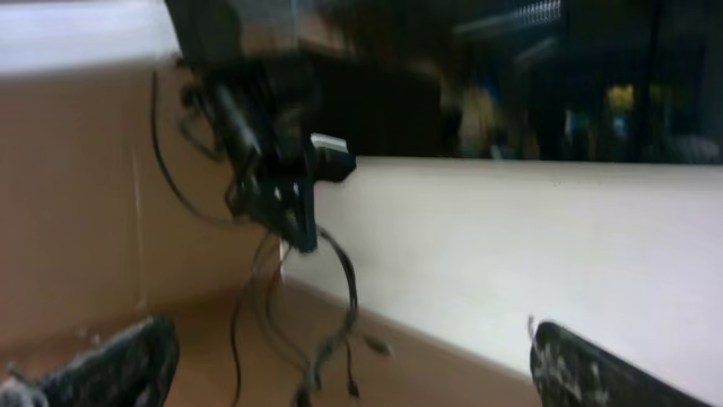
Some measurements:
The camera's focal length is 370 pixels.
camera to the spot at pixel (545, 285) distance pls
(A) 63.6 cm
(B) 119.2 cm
(A)
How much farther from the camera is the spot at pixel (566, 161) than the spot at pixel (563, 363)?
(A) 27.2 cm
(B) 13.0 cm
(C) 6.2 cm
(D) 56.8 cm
(D)
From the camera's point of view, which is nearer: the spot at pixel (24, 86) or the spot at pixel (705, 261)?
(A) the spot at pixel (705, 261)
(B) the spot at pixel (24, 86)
(A)
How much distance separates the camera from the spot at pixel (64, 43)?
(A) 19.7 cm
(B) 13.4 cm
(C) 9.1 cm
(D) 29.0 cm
(D)
